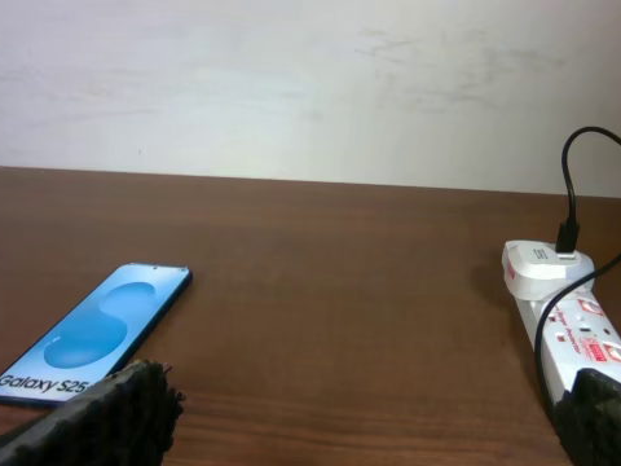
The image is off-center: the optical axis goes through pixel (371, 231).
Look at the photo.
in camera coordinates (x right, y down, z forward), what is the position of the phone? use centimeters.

(-21.5, 8.8, 31.3)

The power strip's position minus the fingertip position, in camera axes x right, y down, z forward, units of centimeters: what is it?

(16.0, 4.9, 21.9)

